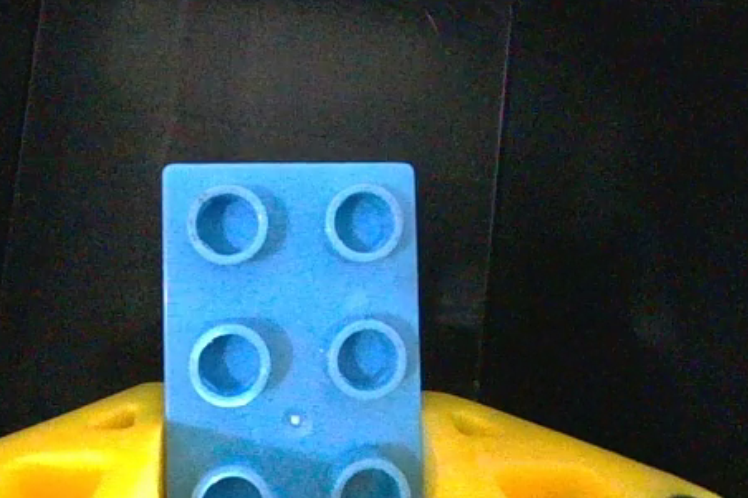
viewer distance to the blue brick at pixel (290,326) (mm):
78
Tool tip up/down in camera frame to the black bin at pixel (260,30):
up
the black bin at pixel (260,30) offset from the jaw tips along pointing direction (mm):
68
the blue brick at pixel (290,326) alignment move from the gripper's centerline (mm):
left: 1 / up: 24
